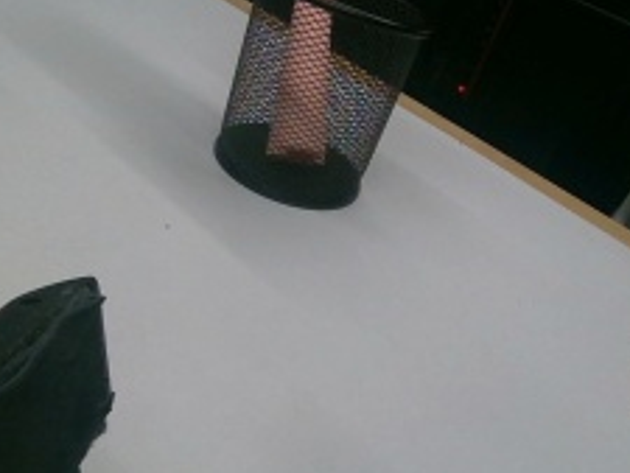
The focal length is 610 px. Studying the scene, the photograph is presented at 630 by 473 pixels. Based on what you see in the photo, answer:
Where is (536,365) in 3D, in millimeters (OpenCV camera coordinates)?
(97, 56, 261)

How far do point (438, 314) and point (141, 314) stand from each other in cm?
13.0

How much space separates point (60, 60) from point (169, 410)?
0.858 ft

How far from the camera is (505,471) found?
20.3cm

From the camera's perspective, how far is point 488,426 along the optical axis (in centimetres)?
21.9

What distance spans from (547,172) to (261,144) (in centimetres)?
159.1

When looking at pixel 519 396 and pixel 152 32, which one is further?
pixel 152 32

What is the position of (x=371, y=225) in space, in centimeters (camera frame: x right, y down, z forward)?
(3.0, -0.6, 32.0)

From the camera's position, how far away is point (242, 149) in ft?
1.005

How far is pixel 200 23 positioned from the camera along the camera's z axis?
511mm

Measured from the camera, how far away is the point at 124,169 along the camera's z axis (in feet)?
0.937

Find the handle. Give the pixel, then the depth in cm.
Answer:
(301, 74), 27.8 cm

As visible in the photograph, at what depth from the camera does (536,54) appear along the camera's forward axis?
5.566ft

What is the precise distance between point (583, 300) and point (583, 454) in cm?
12.3

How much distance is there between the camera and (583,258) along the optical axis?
0.373 m

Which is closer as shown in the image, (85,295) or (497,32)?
(85,295)

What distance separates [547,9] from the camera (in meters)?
1.144

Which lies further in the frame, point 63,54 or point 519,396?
point 63,54
